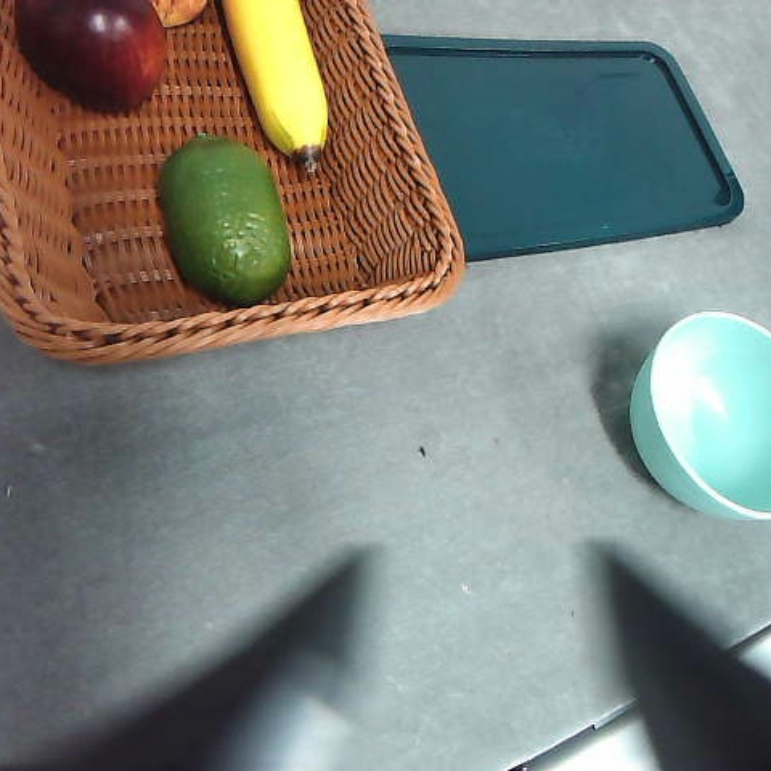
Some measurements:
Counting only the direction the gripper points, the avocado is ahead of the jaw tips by 22 centimeters.
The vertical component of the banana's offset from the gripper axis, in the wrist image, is 9 centimeters up.
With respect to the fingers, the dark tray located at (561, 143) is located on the right.
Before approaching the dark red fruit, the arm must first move 17 centimeters left and 10 centimeters up.
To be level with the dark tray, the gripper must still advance 42 centimeters.
